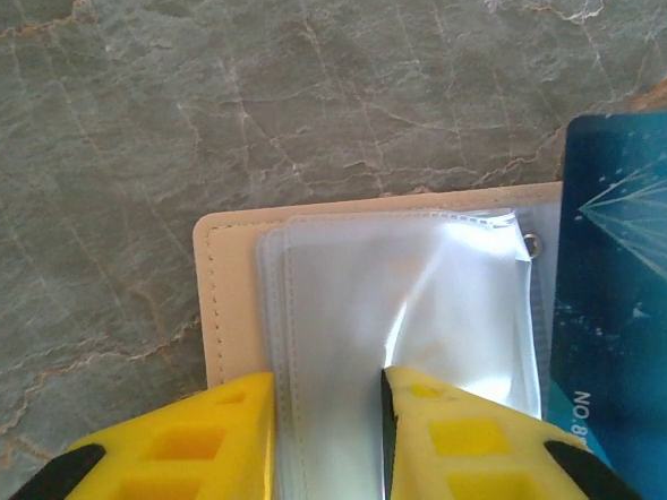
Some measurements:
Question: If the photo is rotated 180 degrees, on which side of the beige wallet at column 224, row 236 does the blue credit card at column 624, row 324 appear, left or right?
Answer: left

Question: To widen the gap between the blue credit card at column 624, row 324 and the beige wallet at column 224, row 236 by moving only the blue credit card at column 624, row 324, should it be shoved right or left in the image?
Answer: right

